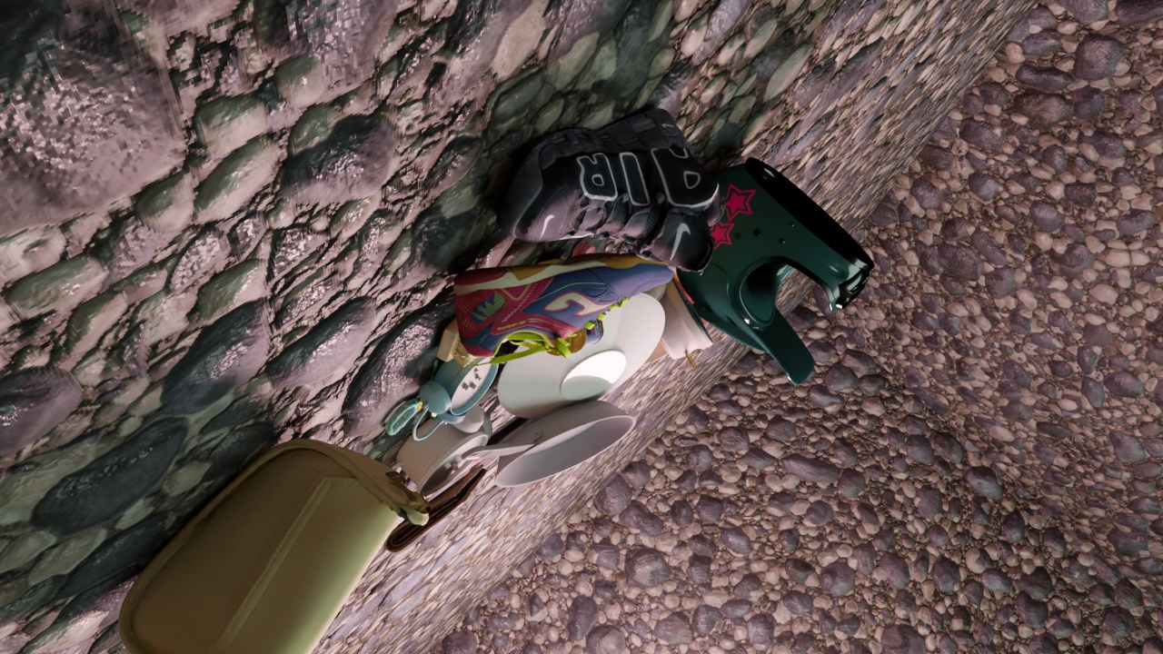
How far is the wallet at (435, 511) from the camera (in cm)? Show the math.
Edges: (385, 548), (486, 472)
Physical span ≈ 15.1 cm
Span in pixels = √((486 − 385)² + (548 − 472)²) = 126 px
Focal length ≈ 830 px
Distance from the camera = focal length × physical span ÷ span in pixels = 830 × 15.1 ÷ 126 = 99.5 cm
